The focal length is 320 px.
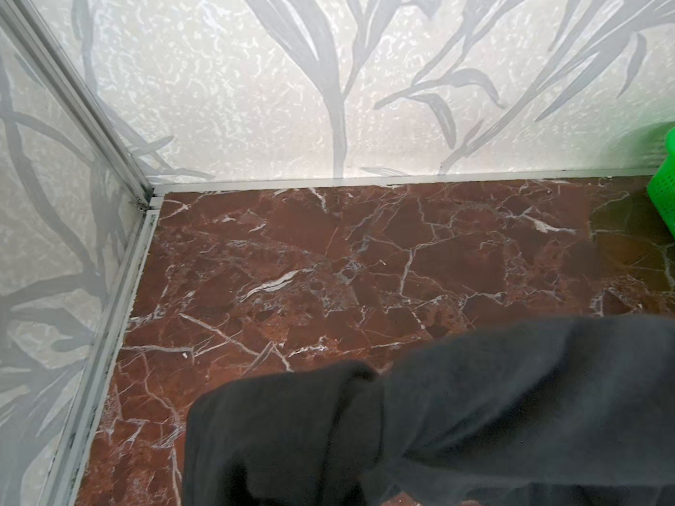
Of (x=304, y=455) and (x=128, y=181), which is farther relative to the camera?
(x=128, y=181)

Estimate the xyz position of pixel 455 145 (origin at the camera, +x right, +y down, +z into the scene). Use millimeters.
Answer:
(212, -182, 596)

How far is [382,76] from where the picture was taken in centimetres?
48.6

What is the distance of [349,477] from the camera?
0.071m

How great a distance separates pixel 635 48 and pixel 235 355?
69.7cm

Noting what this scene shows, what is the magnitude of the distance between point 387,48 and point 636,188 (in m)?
0.514

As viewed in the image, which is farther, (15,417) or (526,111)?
(526,111)

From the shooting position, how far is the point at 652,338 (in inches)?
4.76

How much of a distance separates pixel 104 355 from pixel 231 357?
0.193 metres

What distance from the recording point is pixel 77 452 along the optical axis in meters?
0.401

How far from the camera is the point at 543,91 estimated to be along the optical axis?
523 mm

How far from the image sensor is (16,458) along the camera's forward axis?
1.231ft

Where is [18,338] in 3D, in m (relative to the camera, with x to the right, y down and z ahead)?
(-0.401, 0.101, 0.384)

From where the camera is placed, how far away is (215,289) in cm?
50.0

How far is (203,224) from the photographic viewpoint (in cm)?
56.1

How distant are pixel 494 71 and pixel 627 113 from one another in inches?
10.43

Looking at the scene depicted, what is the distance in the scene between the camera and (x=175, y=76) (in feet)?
1.518

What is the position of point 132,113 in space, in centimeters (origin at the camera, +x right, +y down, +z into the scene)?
(-33.1, -21.1, 50.3)

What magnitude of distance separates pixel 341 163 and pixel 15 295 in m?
0.515

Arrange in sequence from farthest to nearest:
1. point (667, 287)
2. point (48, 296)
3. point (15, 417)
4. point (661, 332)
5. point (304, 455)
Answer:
point (667, 287) → point (48, 296) → point (15, 417) → point (661, 332) → point (304, 455)

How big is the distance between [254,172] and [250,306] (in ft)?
0.862

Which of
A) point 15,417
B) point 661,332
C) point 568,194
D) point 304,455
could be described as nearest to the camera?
point 304,455

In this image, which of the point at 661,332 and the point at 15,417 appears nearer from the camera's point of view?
the point at 661,332
